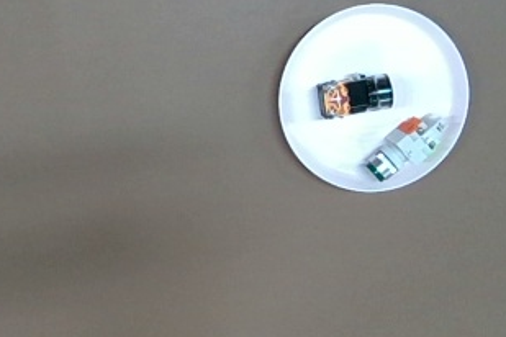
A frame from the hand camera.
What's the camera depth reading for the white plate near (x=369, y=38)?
About 621 millimetres.

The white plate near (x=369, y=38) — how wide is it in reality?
About 185 millimetres.

